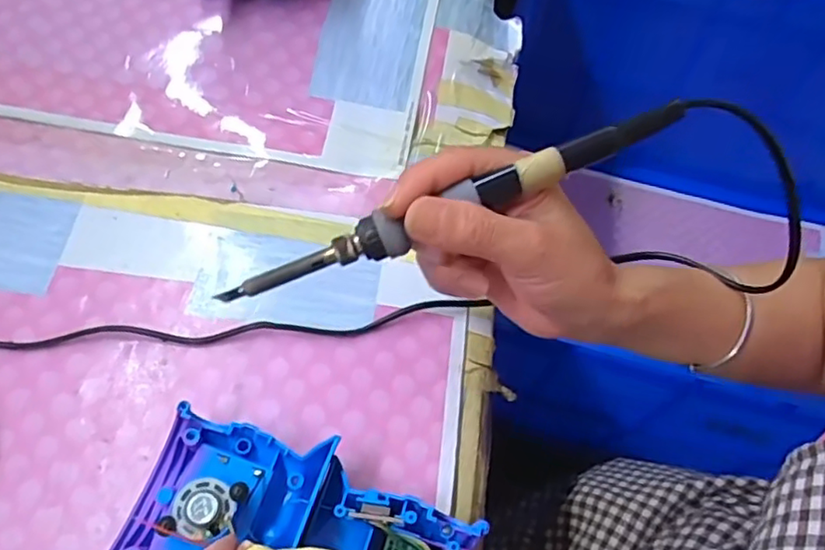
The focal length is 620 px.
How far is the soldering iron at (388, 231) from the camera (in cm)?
26.5
